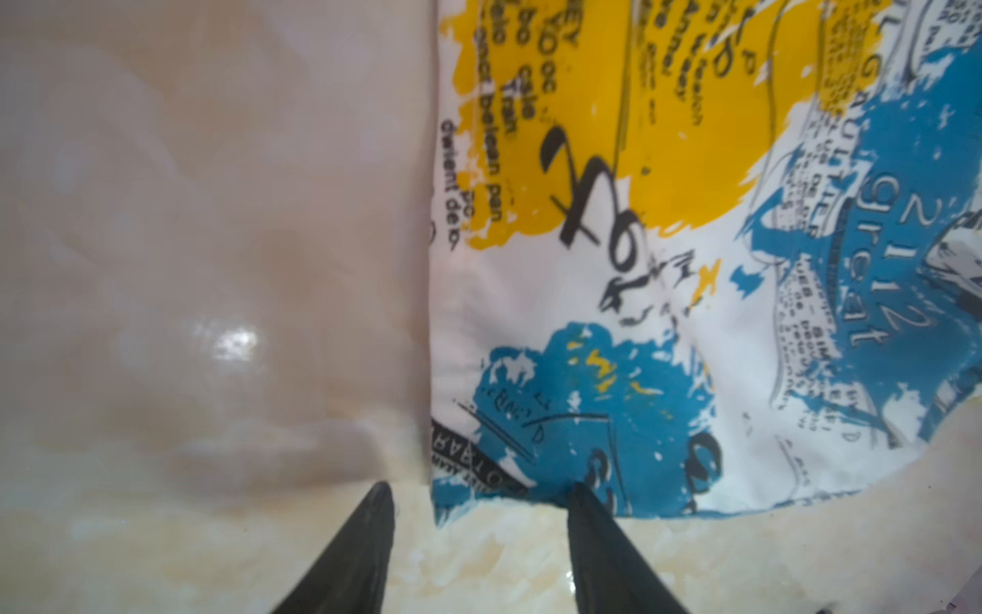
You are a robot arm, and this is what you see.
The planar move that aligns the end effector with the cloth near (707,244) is 75mm right and 54mm up.
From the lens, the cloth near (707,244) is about 111mm away.
